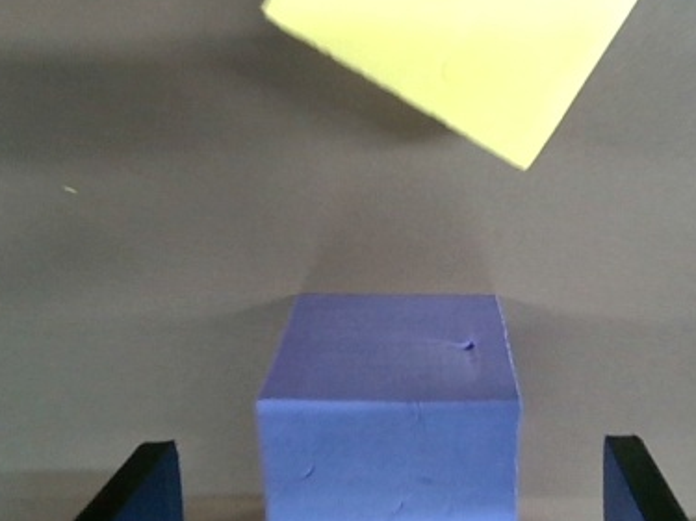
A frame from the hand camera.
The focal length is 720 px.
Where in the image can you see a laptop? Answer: I can't answer that: there isn't a laptop in the photo.
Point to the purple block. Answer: (392, 438)
